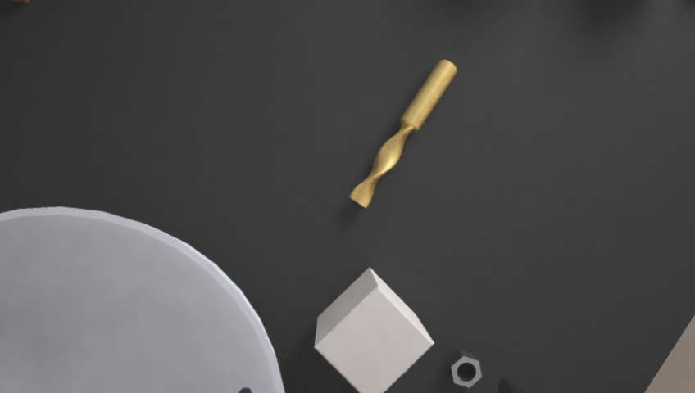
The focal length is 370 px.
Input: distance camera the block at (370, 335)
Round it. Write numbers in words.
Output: Seventeen centimetres.
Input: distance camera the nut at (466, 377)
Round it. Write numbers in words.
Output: Twenty-one centimetres.
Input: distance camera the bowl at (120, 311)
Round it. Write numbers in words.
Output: Twenty centimetres.
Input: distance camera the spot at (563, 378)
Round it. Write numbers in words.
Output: Twenty-two centimetres.
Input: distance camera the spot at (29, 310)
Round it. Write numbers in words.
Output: Nineteen centimetres.
